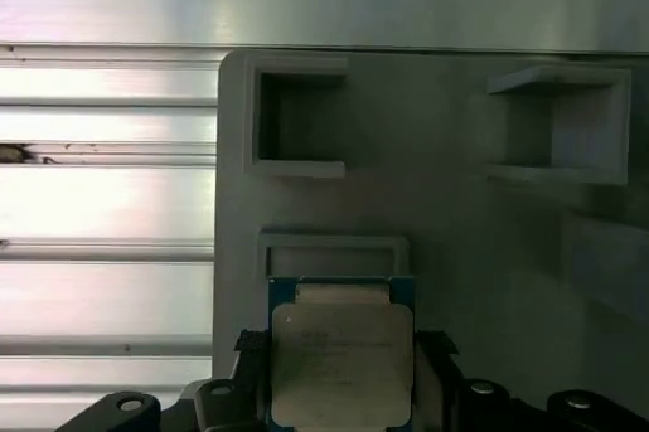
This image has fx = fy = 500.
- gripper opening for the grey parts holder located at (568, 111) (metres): 0.046
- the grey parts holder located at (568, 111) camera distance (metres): 0.187
